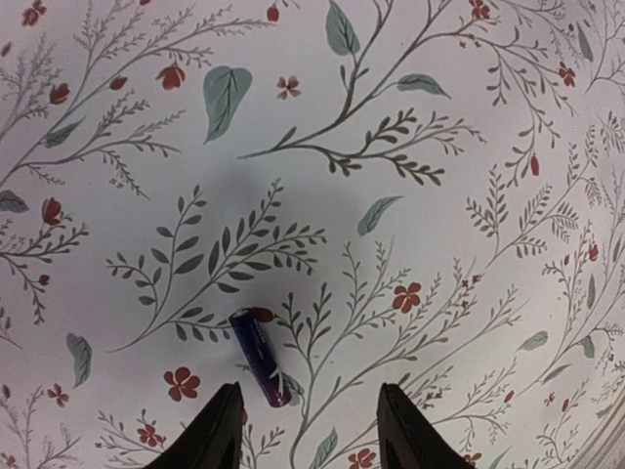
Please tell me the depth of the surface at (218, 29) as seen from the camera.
The surface at (218, 29) sits 123 millimetres from the camera.
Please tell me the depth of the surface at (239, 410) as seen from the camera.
The surface at (239, 410) sits 92 millimetres from the camera.
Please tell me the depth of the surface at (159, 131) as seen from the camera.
The surface at (159, 131) sits 121 millimetres from the camera.
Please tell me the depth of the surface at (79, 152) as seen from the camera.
The surface at (79, 152) sits 116 millimetres from the camera.
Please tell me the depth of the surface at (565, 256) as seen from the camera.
The surface at (565, 256) sits 156 millimetres from the camera.
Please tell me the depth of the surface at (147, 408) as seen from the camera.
The surface at (147, 408) sits 123 millimetres from the camera.
